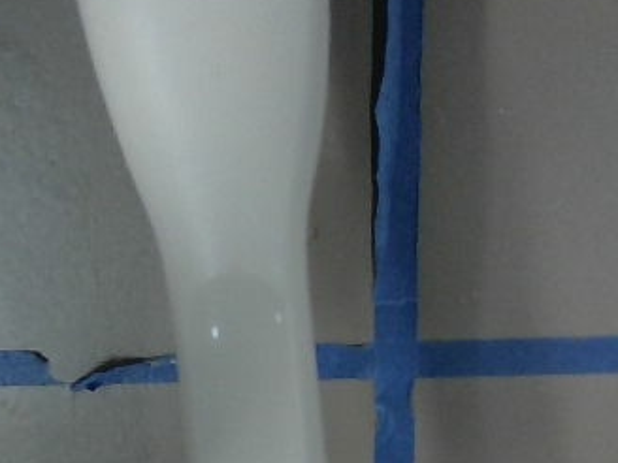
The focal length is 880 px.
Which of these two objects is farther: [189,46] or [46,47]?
[46,47]

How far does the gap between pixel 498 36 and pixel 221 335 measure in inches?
3.47

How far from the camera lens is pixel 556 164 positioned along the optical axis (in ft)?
0.636

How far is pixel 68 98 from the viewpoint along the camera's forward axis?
0.186 metres

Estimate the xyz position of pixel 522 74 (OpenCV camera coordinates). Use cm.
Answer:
(4.3, -3.2, 18.7)

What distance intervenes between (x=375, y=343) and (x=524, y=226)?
43 mm

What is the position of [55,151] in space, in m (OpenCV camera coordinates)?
(-0.056, -0.018, 0.190)

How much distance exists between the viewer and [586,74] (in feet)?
0.614

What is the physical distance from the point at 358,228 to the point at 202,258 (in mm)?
66

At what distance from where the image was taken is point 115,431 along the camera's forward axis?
21.6 cm

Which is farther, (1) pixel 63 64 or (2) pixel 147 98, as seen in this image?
(1) pixel 63 64

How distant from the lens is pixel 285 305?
5.55 inches

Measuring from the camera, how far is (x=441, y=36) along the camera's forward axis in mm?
183

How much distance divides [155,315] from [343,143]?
2.36 inches

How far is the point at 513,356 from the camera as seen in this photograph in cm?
21.0

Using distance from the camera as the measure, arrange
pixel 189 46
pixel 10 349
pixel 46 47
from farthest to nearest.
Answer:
1. pixel 10 349
2. pixel 46 47
3. pixel 189 46

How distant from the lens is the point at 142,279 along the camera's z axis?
0.660 ft

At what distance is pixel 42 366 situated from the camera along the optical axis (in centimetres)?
20.9

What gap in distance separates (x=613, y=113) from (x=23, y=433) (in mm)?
157

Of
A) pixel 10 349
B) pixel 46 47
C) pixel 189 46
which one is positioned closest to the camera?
pixel 189 46

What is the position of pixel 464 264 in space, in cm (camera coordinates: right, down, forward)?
(3.5, 0.8, 20.1)

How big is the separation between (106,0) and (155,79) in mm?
13

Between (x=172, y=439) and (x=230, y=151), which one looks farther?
(x=172, y=439)
